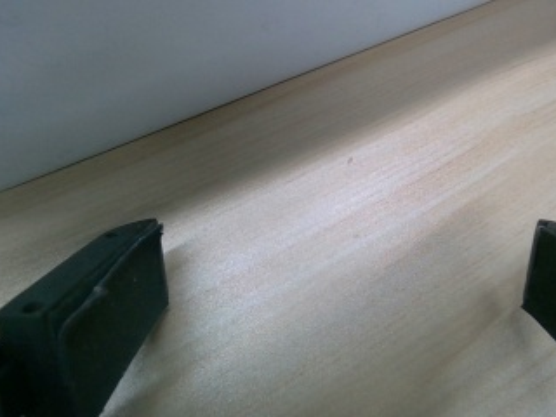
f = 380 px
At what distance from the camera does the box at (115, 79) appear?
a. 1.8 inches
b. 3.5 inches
b.
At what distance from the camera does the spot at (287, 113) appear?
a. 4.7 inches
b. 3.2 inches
a.
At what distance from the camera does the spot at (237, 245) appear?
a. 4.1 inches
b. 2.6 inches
a.
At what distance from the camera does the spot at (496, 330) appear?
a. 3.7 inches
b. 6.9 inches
a.
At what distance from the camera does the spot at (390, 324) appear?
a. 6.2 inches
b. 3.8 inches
b.
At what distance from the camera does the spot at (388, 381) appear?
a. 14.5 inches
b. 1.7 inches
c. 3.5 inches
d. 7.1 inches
c.
